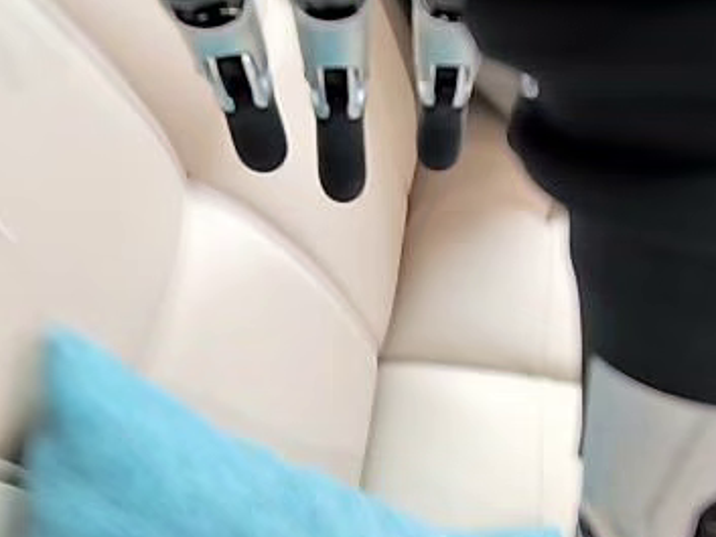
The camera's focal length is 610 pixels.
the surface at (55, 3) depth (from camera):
11.9 inches
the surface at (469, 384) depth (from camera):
25.8 inches
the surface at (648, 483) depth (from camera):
2.7 inches
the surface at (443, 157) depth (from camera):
7.7 inches
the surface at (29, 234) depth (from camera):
10.9 inches
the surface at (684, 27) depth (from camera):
1.9 inches
